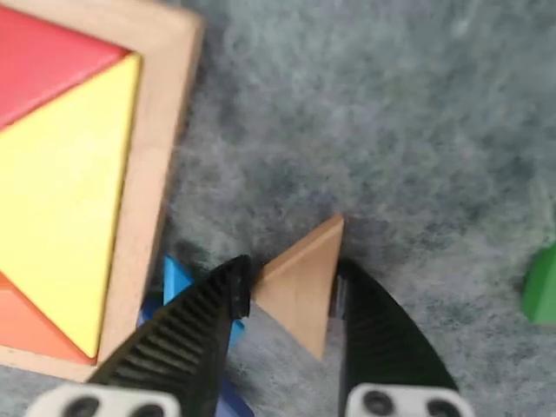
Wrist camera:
Looking through the camera, the tan triangle at (x=300, y=305) is about 4.6 inches away.
The spot at (x=275, y=278) lies at roughly 4.5 inches from the camera.
With the spot at (x=385, y=141) set to zero depth, the spot at (x=314, y=385) sits at 1.8 inches.
From the look of it, the spot at (x=308, y=187) is 4.2 inches from the camera.
The actual distance between the tan triangle at (x=300, y=305) and the spot at (x=275, y=278) is close to 0.4 inches.
